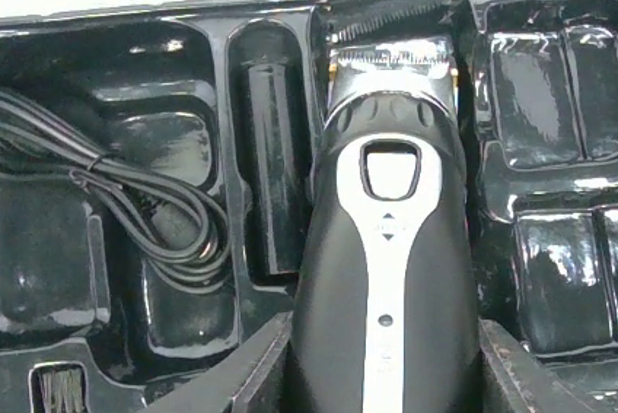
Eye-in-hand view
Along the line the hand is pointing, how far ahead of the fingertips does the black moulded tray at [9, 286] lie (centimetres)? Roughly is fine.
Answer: About 5 cm.
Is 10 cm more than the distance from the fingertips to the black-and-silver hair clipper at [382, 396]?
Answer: Yes.
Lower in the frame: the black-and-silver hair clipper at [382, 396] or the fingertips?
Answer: The black-and-silver hair clipper at [382, 396].
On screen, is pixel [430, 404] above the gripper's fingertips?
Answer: No.
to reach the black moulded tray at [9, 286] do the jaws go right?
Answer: No.
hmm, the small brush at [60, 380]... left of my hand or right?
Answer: Left.
